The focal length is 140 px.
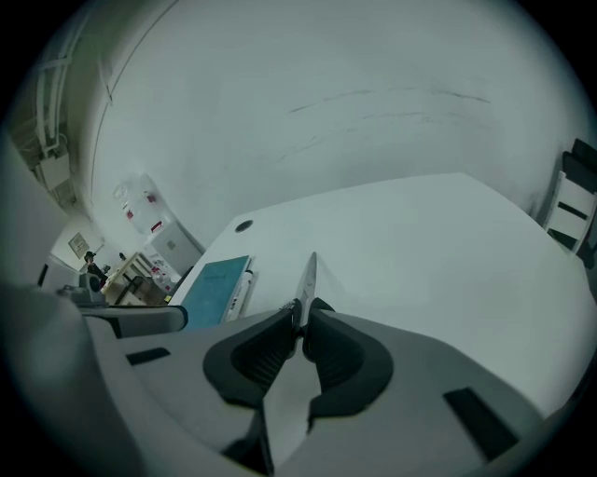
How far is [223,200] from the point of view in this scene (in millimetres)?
764

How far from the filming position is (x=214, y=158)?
613 millimetres

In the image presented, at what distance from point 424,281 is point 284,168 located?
646 millimetres

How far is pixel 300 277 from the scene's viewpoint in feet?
0.73

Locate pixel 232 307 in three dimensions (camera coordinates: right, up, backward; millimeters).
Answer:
(-102, -105, -191)

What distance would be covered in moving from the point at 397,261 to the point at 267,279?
21.3 cm

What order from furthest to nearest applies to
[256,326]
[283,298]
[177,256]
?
[177,256] > [283,298] > [256,326]

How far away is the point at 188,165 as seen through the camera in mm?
645

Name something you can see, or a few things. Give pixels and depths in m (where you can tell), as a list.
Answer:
- notebook [213,288]: 0.244 m
- scissors [307,275]

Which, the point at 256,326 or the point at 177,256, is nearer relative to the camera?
the point at 256,326

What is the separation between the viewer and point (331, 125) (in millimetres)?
469

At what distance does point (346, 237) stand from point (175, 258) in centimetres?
125.5

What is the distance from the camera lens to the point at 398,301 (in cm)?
14.2

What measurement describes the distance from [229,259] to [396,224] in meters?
0.36

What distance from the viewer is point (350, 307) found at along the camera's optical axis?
0.519ft

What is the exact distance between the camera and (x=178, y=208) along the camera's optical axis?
85.7cm

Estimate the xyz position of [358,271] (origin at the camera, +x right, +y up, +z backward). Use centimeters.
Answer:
(8.6, -4.8, -19.5)

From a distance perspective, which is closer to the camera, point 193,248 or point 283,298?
point 283,298
